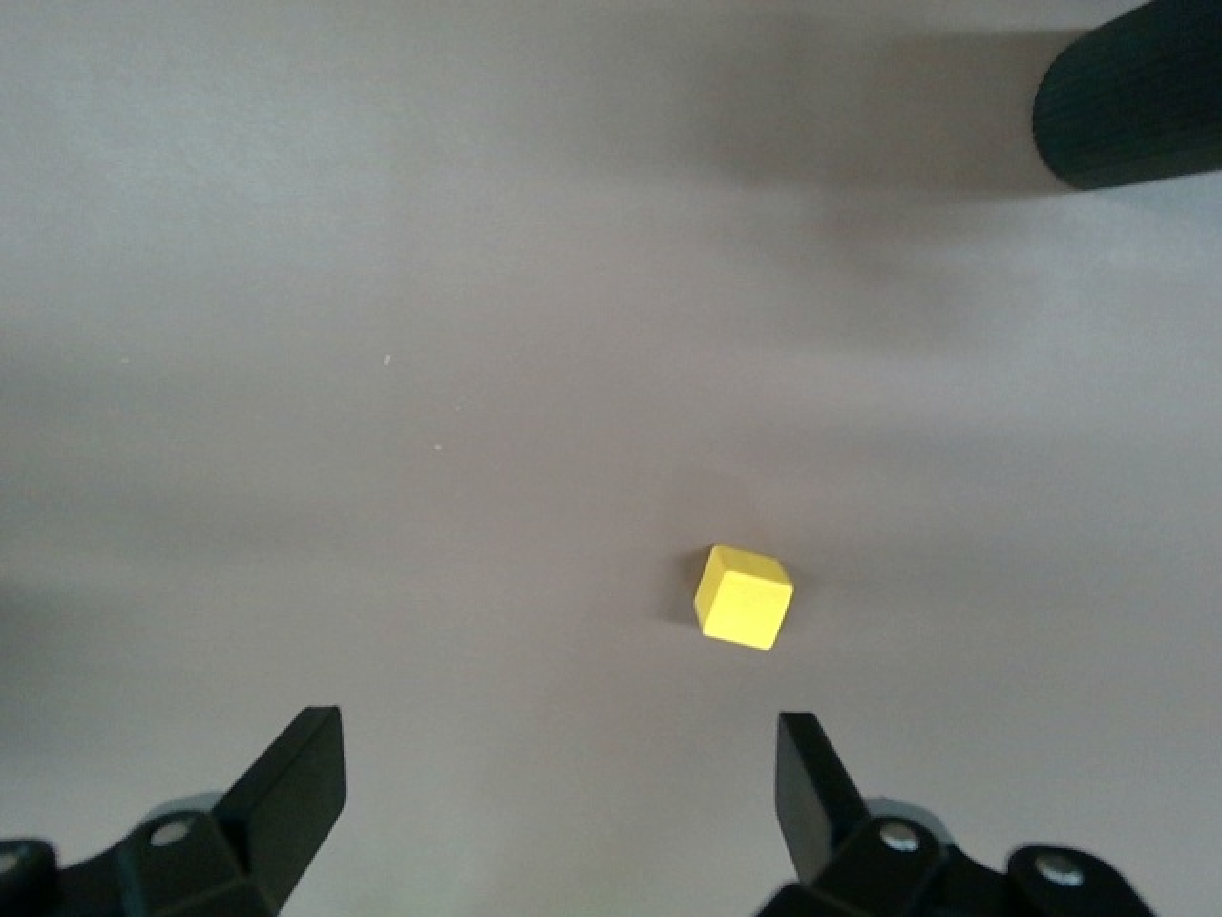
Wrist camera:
Suppose the camera were aimed squarely at the black ribbed cylinder at x=1131, y=96. Which way, right or left, should it pan to center the small bright yellow cube at x=745, y=593?
left

If a level laser beam moves downward across the image from its top, which of the black ribbed cylinder at x=1131, y=96 or the small bright yellow cube at x=745, y=593 does it cross first?
the black ribbed cylinder

Once the photo is flipped top to bottom, which side of the frame holds the black ribbed cylinder at x=1131, y=96, left or right?
right

